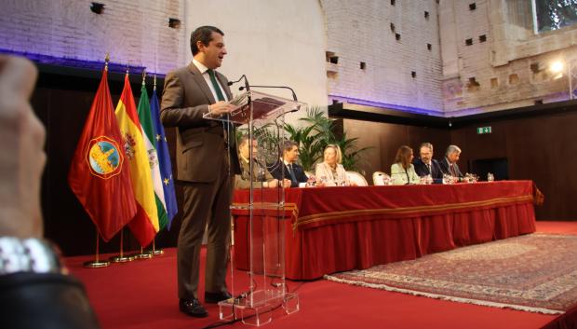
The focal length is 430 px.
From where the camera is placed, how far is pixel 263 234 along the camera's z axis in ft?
8.10

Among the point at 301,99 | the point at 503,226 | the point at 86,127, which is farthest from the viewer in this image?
the point at 301,99

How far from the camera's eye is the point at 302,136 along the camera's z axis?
725cm

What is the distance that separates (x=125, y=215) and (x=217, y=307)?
230 centimetres

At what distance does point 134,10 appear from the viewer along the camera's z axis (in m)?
6.24

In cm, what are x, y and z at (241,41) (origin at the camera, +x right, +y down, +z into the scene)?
(-80, -209, 728)

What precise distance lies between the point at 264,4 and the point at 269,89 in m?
1.62

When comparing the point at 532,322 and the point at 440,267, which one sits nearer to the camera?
the point at 532,322

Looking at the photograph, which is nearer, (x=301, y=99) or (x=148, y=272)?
(x=148, y=272)

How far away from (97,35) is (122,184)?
8.39 ft

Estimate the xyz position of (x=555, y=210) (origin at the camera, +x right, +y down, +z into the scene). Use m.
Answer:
(5.43, 0.93, 8.70)

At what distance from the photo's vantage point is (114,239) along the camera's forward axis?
18.2 ft

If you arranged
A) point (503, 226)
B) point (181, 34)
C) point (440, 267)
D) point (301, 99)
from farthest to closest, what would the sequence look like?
1. point (301, 99)
2. point (181, 34)
3. point (503, 226)
4. point (440, 267)

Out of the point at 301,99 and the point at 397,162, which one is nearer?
the point at 397,162

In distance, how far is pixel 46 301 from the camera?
249mm

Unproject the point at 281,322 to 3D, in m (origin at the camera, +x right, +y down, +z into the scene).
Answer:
(-0.04, 0.84, 2.28)

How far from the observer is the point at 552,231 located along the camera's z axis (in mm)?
6645

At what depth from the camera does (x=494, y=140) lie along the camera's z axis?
380 inches

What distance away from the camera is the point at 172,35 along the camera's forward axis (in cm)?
660

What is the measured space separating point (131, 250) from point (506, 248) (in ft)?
15.1

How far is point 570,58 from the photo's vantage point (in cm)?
896

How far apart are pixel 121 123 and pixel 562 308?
4.47 meters

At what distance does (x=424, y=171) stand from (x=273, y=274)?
4.10m
